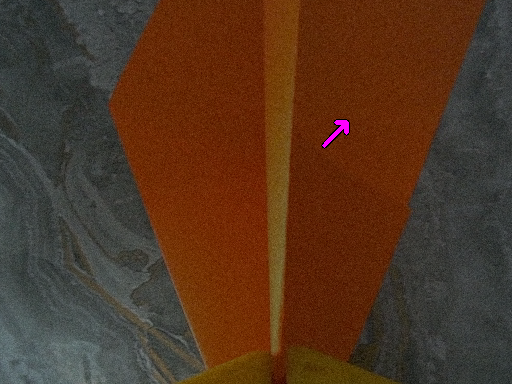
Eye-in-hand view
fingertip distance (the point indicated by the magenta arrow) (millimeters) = 66
